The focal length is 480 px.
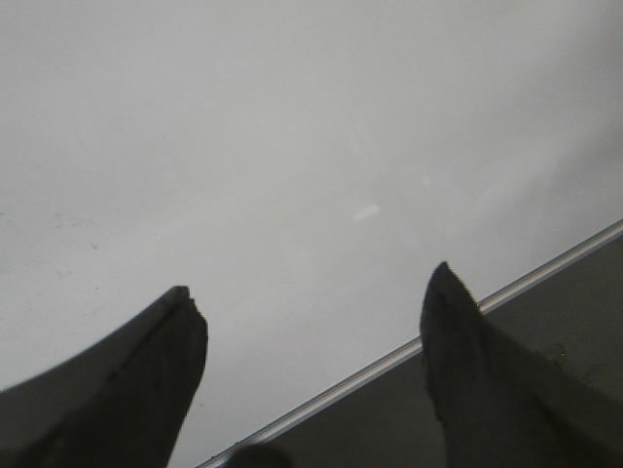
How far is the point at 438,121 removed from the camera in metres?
0.336

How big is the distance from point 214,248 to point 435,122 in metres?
0.176

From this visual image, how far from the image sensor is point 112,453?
0.074 meters

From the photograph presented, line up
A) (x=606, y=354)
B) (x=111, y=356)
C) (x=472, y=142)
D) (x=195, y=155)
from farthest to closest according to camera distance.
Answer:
(x=606, y=354), (x=472, y=142), (x=195, y=155), (x=111, y=356)

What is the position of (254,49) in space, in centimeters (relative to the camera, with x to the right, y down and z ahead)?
(-3.3, -9.4, 27.6)

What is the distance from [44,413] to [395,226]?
317 millimetres

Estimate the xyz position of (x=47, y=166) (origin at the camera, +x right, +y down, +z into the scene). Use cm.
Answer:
(-14.6, -2.5, 26.5)

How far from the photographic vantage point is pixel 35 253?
28.4 cm

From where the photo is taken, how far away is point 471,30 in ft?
1.029

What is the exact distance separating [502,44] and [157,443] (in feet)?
1.059

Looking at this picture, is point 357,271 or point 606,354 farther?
point 606,354

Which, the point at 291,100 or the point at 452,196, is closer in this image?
the point at 291,100

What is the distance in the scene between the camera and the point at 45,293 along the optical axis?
0.297 meters

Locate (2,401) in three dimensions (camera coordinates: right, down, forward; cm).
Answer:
(-4.4, 2.7, 6.7)

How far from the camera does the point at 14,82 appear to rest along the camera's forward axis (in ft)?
0.799

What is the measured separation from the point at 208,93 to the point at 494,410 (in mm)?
240

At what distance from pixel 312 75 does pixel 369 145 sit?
64 mm

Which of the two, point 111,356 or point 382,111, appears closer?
point 111,356

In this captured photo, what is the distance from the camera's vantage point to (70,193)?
0.276 metres

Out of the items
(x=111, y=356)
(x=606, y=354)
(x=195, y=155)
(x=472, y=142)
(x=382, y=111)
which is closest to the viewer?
(x=111, y=356)

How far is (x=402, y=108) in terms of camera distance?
1.059 feet

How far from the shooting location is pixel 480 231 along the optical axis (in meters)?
0.395

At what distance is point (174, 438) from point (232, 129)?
21.5cm
